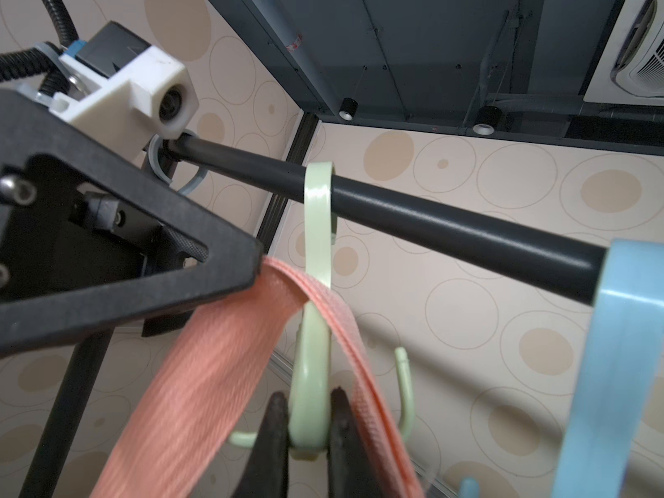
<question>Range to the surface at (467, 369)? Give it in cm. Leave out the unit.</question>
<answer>45.1</answer>
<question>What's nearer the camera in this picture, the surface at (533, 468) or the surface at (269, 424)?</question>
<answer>surface at (269, 424)</answer>
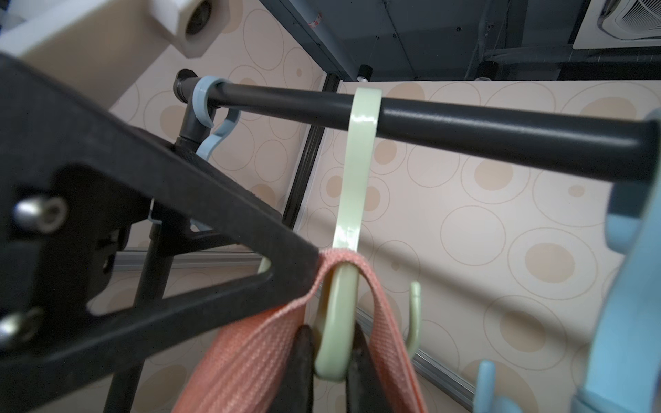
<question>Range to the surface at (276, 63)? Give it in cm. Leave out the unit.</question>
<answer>53.5</answer>
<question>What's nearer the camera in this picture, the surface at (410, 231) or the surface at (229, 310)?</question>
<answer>surface at (229, 310)</answer>
